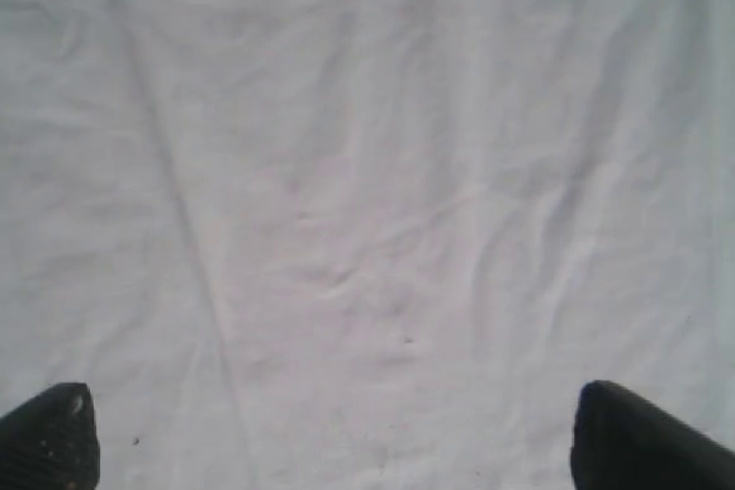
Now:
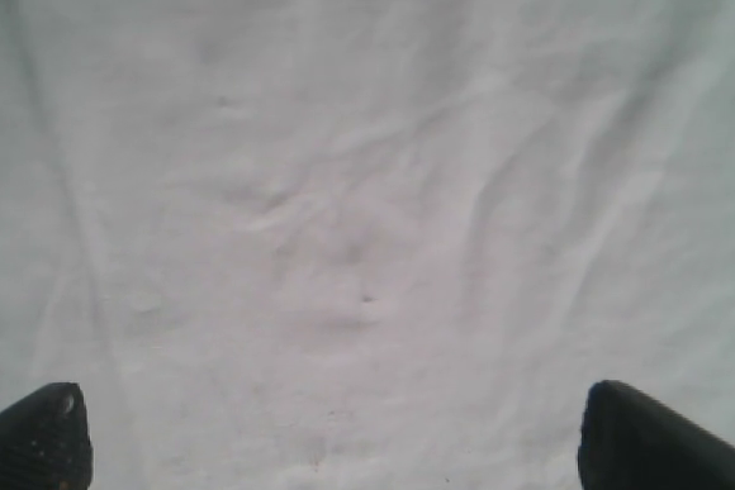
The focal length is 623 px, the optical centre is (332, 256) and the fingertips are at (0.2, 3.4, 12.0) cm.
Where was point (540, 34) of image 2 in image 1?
[504, 155]
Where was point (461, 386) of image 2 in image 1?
[480, 399]
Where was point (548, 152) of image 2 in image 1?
[518, 231]
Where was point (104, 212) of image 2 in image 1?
[228, 294]
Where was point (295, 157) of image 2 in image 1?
[352, 247]
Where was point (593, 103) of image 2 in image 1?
[543, 196]
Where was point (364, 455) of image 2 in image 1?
[416, 458]
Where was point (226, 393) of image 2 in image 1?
[315, 417]
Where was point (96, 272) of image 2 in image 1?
[224, 336]
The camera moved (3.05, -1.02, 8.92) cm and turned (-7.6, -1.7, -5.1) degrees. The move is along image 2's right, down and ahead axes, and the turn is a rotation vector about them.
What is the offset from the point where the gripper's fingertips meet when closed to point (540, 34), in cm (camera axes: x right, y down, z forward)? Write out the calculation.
Same point in image 1: (504, 155)
Lens distortion: small
Corrected for the turn = (504, 155) rotated by (7.6, 1.7, 5.1) degrees = (542, 84)
Parallax in y = 84 - 34 = 50 px
Pixels from centre = 84 - 256 = -172 px
Depth = (focal length * move down - pixels from centre * move ahead) / parallax = (623 * (-1.02) - (-172) * 8.92) / 50 = (-635.46 - (-1534.24)) / 50 = 898.78 / 50 = 18.0 cm
Right of the camera = (x - centre x) * depth / focal length = (540 - 332) * 18.0 / 623 = 6.0 cm
Down from the camera = (y - centre y) * depth / focal length = (34 - 256) * 18.0 / 623 = -6.4 cm
Offset = (right, down, depth) - fingertips = (6.0, -6.4, 18.0) - (0.2, 3.4, 12.0) = (5.8, -9.8, 6.0) cm
Between the fingers? no
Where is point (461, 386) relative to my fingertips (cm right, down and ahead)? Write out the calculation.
Same point in image 1: (480, 399)
Lens distortion: small
Corrected for the turn = (480, 399) rotated by (7.6, 1.7, 5.1) degrees = (487, 328)
Parallax in y = 328 - 386 = -58 px
Pixels from centre = 328 - 256 = 72 px
Depth = (focal length * move down - pixels from centre * move ahead) / parallax = (623 * (-1.02) - 72 * 8.92) / (-58) = (-635.46 - 642.24) / (-58) = -1277.7 / (-58) = 22.0 cm
Right of the camera = (x - centre x) * depth / focal length = (461 - 332) * 22.0 / 623 = 4.6 cm
Down from the camera = (y - centre y) * depth / focal length = (386 - 256) * 22.0 / 623 = 4.6 cm
Offset = (right, down, depth) - fingertips = (4.6, 4.6, 22.0) - (0.2, 3.4, 12.0) = (4.4, 1.2, 10.0) cm
Between the fingers? no
